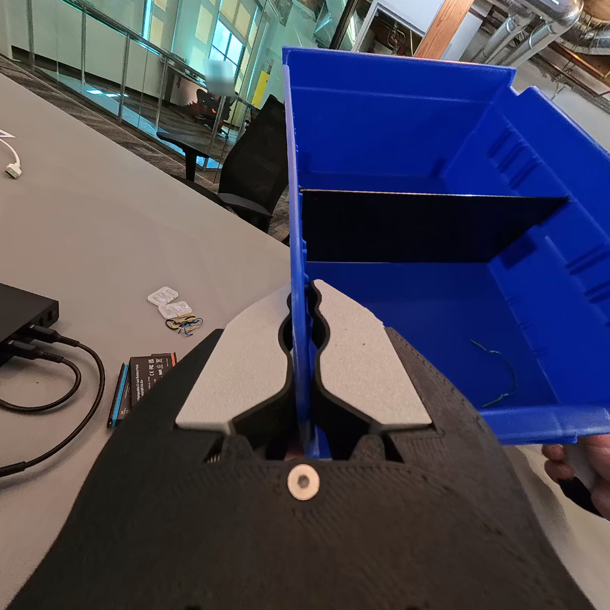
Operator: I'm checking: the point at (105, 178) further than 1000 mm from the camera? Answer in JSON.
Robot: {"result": false}
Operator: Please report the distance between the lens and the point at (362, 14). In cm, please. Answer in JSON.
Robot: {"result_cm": 348.0}
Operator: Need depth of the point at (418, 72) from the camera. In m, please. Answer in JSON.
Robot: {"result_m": 0.224}
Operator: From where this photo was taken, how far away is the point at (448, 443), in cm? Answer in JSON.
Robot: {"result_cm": 5.9}
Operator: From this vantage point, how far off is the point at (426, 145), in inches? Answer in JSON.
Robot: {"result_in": 10.8}
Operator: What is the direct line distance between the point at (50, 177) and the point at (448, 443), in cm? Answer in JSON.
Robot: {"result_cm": 63.5}
